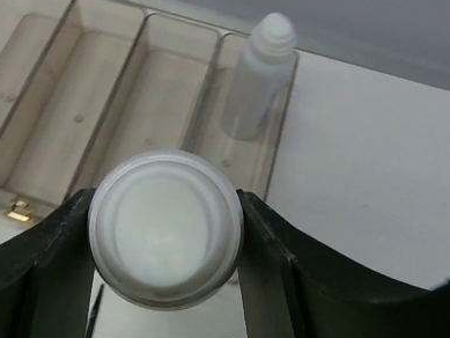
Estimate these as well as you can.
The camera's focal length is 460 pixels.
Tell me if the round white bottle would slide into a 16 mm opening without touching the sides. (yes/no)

No.

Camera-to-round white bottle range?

107 mm.

